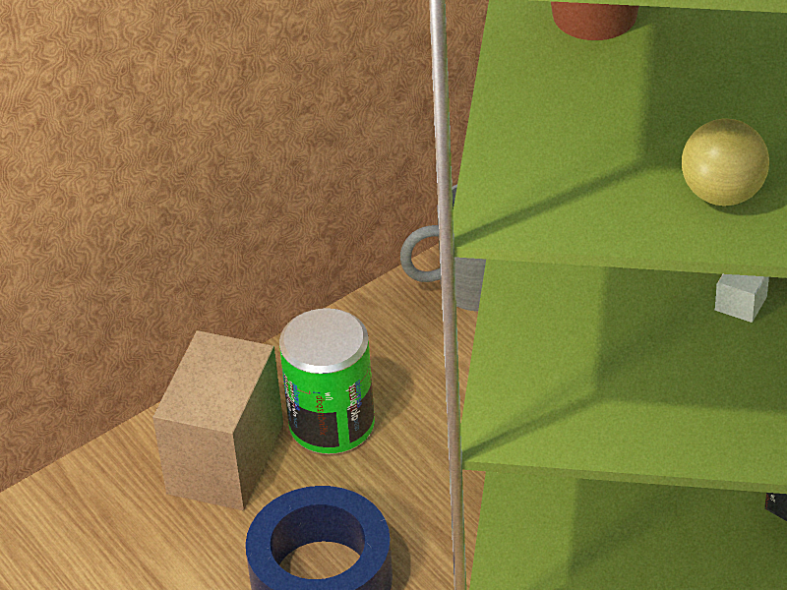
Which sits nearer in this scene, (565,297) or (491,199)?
(491,199)

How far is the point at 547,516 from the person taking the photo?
1876 millimetres

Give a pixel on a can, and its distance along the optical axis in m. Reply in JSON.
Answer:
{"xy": [328, 381], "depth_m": 1.876}

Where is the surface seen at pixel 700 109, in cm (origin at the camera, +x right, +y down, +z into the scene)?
(21.2, -12.8, 157.2)

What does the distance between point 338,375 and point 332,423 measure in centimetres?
5.8

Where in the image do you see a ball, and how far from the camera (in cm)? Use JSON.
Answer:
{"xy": [725, 161], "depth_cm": 146.4}

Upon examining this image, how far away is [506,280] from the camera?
176.7 centimetres

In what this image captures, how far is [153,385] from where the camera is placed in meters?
2.251

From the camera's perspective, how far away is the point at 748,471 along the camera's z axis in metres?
1.622

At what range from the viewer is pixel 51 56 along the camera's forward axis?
1922 millimetres

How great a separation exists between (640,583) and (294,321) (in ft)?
1.178

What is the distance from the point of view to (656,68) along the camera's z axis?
1605 mm

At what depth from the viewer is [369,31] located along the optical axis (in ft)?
7.071

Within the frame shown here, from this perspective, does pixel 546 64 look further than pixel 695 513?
No

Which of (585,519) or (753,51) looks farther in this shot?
(585,519)

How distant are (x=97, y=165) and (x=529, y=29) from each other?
53.5 centimetres

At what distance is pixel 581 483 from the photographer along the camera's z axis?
6.233 ft

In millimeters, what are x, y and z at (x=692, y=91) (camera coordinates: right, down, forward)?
(207, -141, 1586)

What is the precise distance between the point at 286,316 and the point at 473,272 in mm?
349
